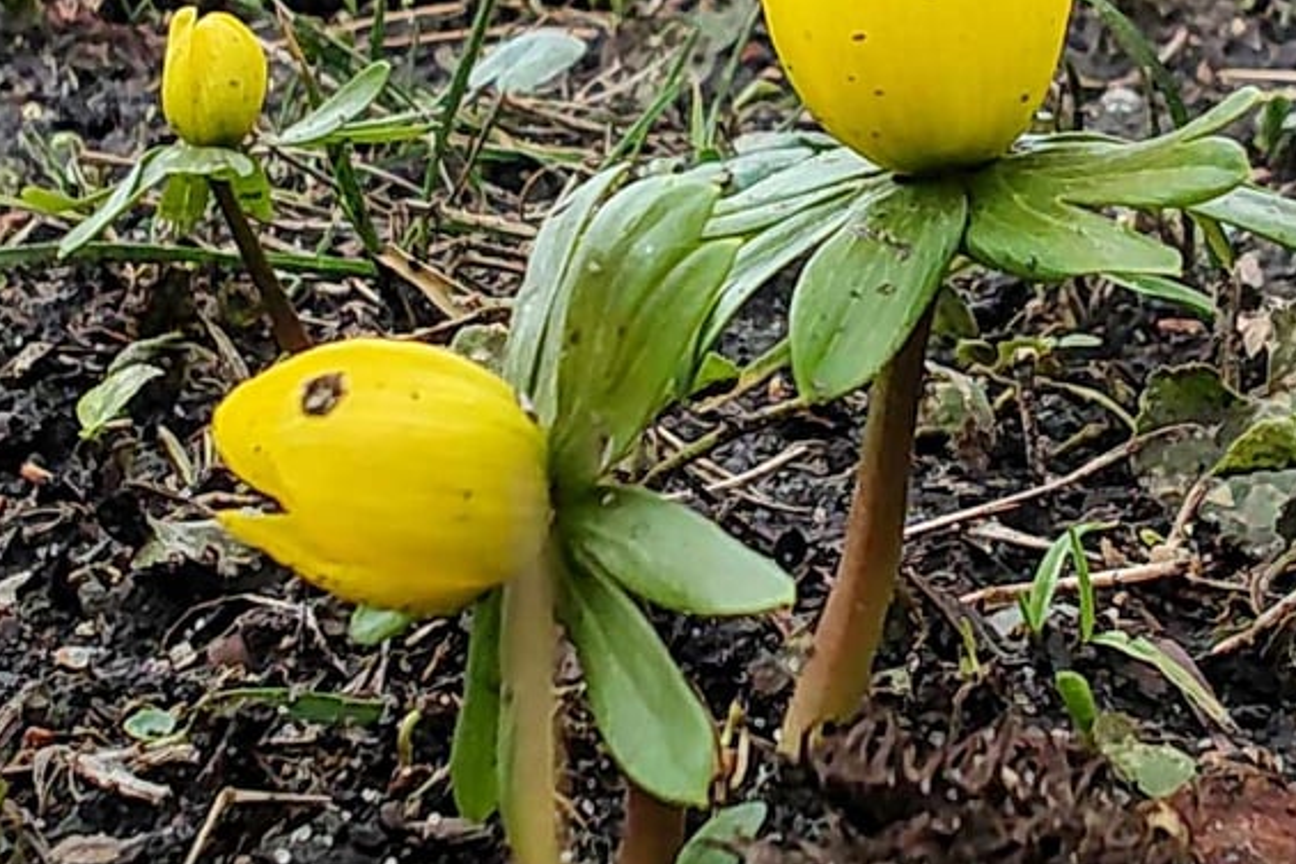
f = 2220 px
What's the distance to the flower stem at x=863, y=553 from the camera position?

17 centimetres.

